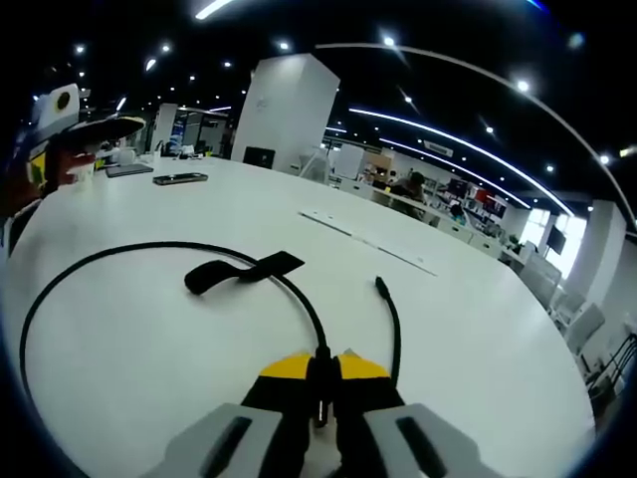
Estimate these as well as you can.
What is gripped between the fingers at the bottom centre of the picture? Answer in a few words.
A black cable
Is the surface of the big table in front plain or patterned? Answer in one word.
Plain
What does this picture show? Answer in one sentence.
A gripper with yellow and black fingers holds a black cable over a white table in an open office with a dark ceiling and bright lights.
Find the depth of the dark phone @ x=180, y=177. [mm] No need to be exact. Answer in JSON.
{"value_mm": 460}
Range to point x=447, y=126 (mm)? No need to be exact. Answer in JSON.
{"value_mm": 3485}
